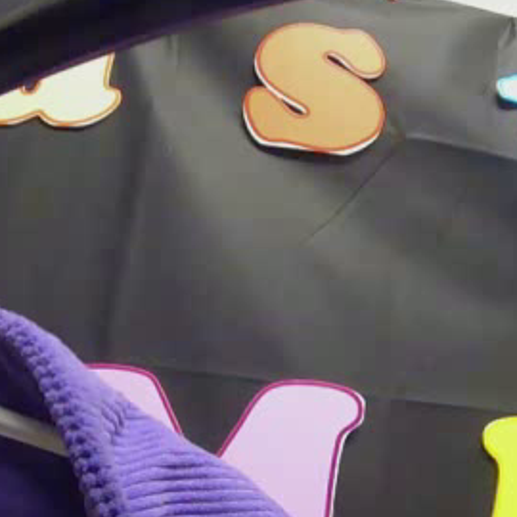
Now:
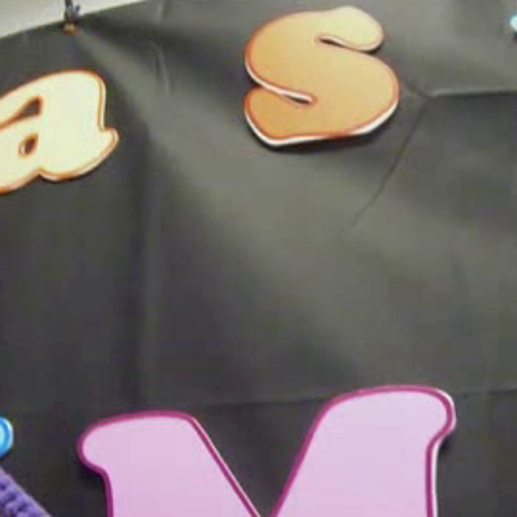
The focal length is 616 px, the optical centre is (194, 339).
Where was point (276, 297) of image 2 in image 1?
[237, 286]
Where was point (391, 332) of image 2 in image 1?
[327, 335]
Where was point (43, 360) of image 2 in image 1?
[21, 298]
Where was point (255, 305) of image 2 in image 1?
[218, 289]
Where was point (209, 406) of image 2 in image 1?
[168, 369]
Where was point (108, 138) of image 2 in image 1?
[111, 98]
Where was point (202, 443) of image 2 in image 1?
[159, 399]
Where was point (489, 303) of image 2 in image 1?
[407, 327]
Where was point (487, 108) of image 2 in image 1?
[451, 158]
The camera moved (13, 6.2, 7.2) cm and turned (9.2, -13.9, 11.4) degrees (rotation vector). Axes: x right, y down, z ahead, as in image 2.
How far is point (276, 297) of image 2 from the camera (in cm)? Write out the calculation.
Match in image 1: (237, 286)
Lens distortion: too large to triangulate
Depth ≈ 59.0 cm
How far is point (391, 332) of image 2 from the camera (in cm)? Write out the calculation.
Match in image 1: (327, 335)
Lens distortion: too large to triangulate
Depth ≈ 55.4 cm
